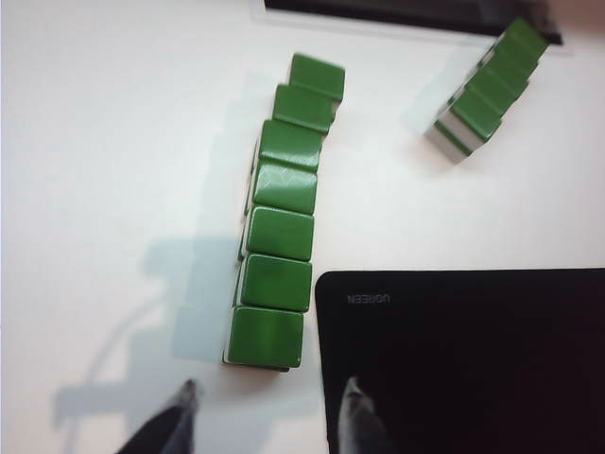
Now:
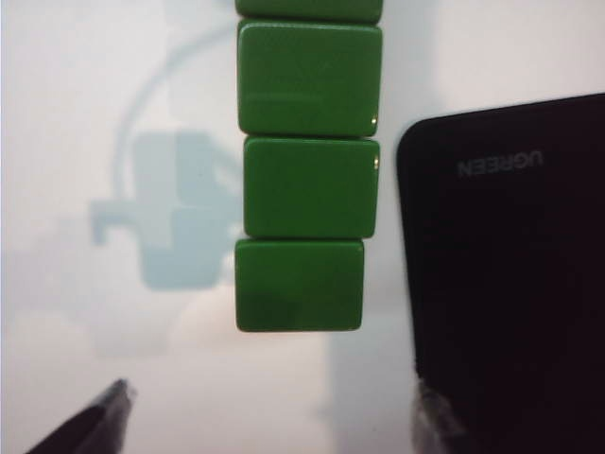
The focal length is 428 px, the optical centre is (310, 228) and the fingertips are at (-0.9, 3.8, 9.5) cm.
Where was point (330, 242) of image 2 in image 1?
[285, 311]
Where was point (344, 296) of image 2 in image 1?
[290, 344]
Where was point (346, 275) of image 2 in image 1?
[292, 331]
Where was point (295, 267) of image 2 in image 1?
[265, 323]
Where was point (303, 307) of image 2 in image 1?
[267, 348]
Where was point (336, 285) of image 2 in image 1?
[286, 336]
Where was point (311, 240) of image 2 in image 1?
[275, 309]
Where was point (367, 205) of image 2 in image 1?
[305, 293]
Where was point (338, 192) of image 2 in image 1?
[291, 285]
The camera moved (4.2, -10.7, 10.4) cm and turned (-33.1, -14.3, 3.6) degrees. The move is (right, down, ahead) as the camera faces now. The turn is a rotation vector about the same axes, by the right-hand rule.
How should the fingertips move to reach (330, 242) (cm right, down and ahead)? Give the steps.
Match in image 1: (285, 311)
Lens distortion: small
With the camera's turn undone = (285, 311) rotated by (33.1, 14.3, -3.6) degrees = (395, 50)
Parallax in y = 50 − 242 = -192 px
Pixels from centre = 50 − 228 = -178 px
Depth = (focal length × move down − pixels from centre × move ahead) ÷ parallax = (428 × (-10.7) − (-178) × 10.4) ÷ (-192) = (-4579.6 − (-1851.2)) ÷ (-192) = -2728.4 ÷ (-192) = 14.2 cm
Right of the camera = (x − centre x) × depth ÷ focal length = (330 − 310) × 14.2 ÷ 428 = 0.7 cm
Down from the camera = (y − centre y) × depth ÷ focal length = (242 − 228) × 14.2 ÷ 428 = 0.5 cm
Offset = (right, down, depth) − fingertips = (0.7, 0.5, 14.2) − (-0.9, 3.8, 9.5) = (1.6, -3.3, 4.7) cm
Between the fingers? no
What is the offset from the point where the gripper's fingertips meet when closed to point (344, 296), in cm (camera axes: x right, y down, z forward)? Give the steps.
Match in image 1: (290, 344)
Lens distortion: small
With the camera's turn undone = (290, 344) rotated by (33.1, 14.3, -3.6) degrees = (401, 85)
Parallax in y = 85 − 296 = -211 px
Pixels from centre = 85 − 228 = -143 px
Depth = (focal length × move down − pixels from centre × move ahead) ÷ parallax = (428 × (-10.7) − (-143) × 10.4) ÷ (-211) = (-4579.6 − (-1487.2)) ÷ (-211) = -3092.4 ÷ (-211) = 14.7 cm
Right of the camera = (x − centre x) × depth ÷ focal length = (344 − 310) × 14.7 ÷ 428 = 1.2 cm
Down from the camera = (y − centre y) × depth ÷ focal length = (296 − 228) × 14.7 ÷ 428 = 2.3 cm
Offset = (right, down, depth) − fingertips = (1.2, 2.3, 14.7) − (-0.9, 3.8, 9.5) = (2.1, -1.5, 5.2) cm
Between the fingers? no
